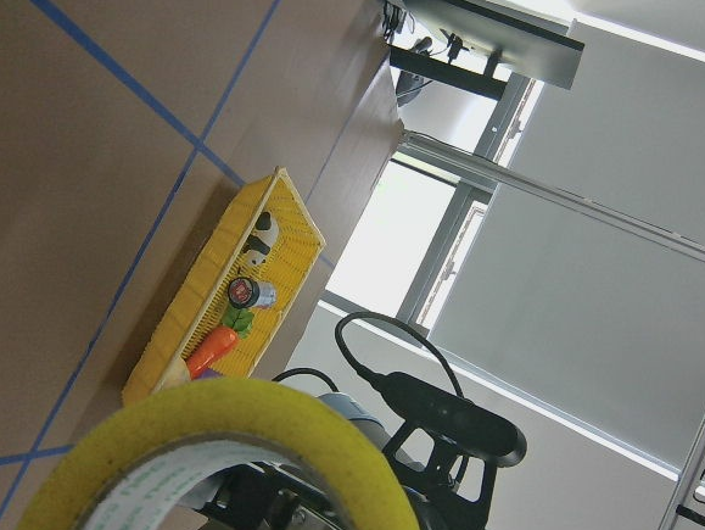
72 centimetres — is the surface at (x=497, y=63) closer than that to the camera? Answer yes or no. No
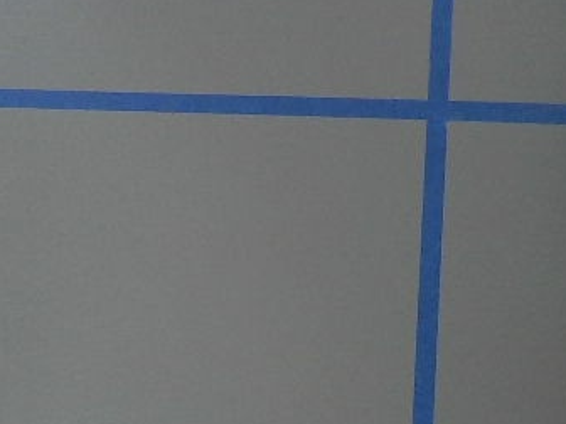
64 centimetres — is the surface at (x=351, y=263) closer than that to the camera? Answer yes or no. Yes
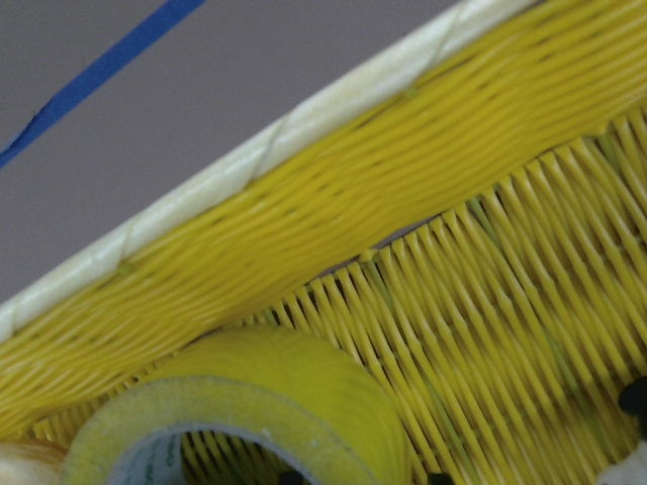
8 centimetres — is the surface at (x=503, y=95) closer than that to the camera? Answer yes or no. No
